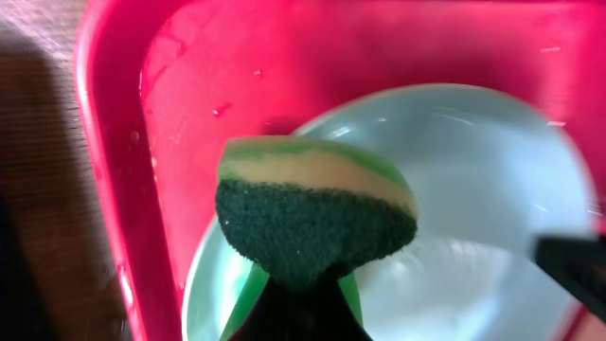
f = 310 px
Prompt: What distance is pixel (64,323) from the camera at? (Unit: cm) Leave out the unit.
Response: 12.3

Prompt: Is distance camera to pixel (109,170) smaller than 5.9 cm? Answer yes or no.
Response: no

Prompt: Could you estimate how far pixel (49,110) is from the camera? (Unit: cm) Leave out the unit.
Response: 10.3

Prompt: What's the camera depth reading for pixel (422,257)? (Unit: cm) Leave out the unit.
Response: 15.0

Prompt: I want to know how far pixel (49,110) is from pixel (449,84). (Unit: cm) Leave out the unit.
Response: 15.0

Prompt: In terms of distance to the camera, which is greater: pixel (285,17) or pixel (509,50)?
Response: pixel (509,50)

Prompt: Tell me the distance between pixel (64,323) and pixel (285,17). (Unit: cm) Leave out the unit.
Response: 14.8

